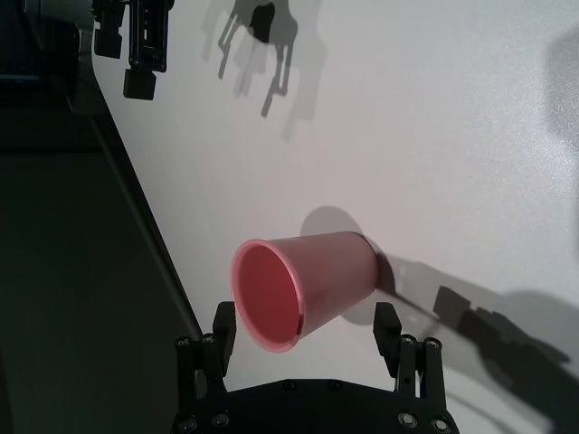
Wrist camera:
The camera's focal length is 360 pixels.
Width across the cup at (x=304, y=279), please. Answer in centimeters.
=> 5.5 centimeters
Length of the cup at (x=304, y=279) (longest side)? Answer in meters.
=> 0.094 meters
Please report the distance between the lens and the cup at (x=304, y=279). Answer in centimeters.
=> 18.6 centimeters
